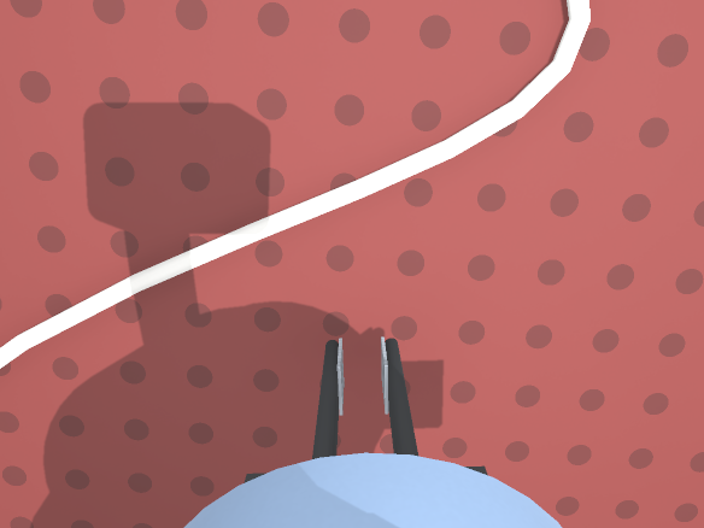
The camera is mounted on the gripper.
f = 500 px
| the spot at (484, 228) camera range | 6 inches |
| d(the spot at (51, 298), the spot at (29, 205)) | 1 inch |
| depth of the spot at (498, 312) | 6 inches |
